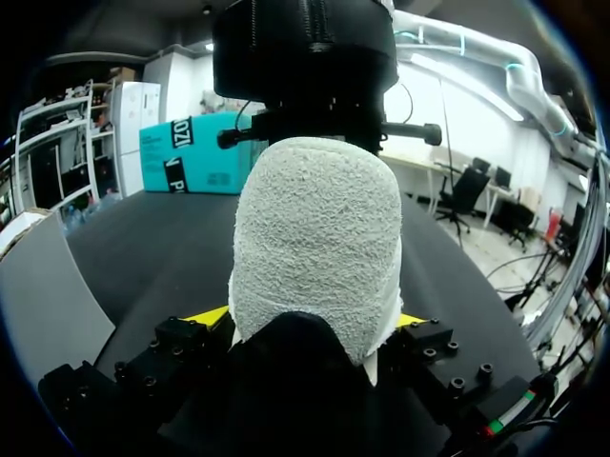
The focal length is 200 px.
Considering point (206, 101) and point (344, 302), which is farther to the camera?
point (206, 101)

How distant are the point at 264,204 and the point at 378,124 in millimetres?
83

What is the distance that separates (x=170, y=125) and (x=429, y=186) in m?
3.30

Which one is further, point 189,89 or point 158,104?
point 189,89

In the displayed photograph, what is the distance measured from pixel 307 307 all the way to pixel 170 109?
376.0cm

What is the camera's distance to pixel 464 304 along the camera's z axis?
0.15 meters

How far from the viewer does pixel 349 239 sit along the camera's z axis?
63 mm

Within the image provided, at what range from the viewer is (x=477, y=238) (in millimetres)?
2102

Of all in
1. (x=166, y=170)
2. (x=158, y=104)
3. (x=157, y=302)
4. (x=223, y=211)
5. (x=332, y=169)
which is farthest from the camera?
(x=158, y=104)

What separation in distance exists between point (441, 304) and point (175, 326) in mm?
204

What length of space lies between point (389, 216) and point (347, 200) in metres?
0.02

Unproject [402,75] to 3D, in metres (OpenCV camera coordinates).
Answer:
(1.551, -2.519, 2.178)

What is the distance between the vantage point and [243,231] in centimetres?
7.0

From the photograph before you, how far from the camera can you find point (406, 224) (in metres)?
0.31

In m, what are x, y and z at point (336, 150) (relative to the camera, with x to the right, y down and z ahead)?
(0.011, -0.027, 0.062)

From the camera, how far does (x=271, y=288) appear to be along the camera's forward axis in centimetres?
6.6

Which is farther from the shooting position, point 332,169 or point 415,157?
point 415,157

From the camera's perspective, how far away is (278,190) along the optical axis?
65 millimetres

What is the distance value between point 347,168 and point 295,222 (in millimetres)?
24

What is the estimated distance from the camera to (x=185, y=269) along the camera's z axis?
168mm

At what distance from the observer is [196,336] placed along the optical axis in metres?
0.06

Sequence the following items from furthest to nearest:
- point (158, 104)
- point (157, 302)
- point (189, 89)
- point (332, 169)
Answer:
point (189, 89) → point (158, 104) → point (157, 302) → point (332, 169)

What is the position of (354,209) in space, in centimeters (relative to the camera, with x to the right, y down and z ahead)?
(1.6, -0.8, 6.3)
